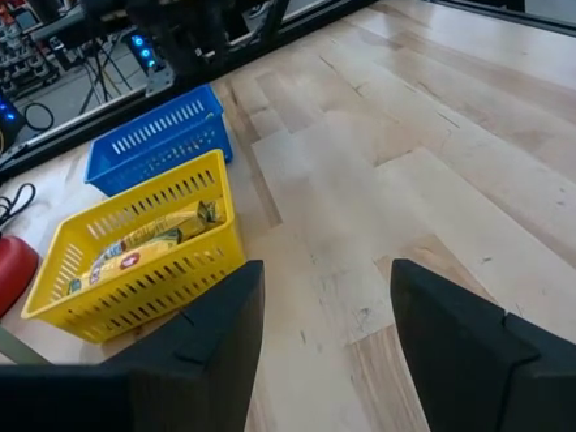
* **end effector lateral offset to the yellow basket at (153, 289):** Left: 4.1 inches
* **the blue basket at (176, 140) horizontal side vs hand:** Left
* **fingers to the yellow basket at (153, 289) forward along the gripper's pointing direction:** 6.0 inches
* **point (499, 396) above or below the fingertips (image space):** Below
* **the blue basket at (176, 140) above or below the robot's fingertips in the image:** Above
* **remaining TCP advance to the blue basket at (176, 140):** 12.3 inches
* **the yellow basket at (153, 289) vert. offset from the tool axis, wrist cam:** Down: 3.9 inches
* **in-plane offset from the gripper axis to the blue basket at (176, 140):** Left: 4.9 inches, then down: 1.2 inches
